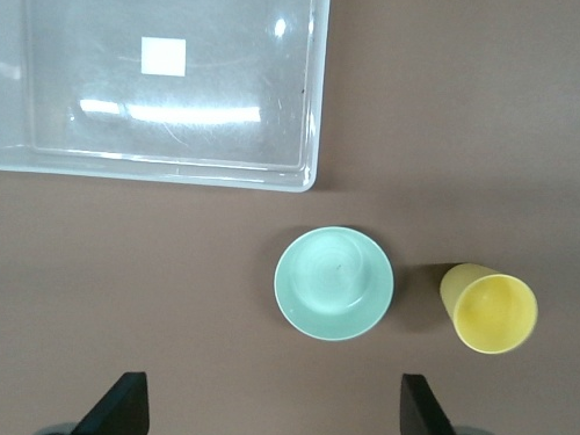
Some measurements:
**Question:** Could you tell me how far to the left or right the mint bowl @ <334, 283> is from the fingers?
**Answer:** 2 inches to the right.

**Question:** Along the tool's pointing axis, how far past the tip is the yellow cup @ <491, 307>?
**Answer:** Roughly 12 inches.

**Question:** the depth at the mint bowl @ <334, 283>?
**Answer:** Roughly 20 inches.

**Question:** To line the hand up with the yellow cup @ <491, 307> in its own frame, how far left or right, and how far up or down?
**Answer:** 8 inches to the right, then 2 inches down.

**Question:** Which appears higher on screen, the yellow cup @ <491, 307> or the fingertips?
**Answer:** The yellow cup @ <491, 307>.

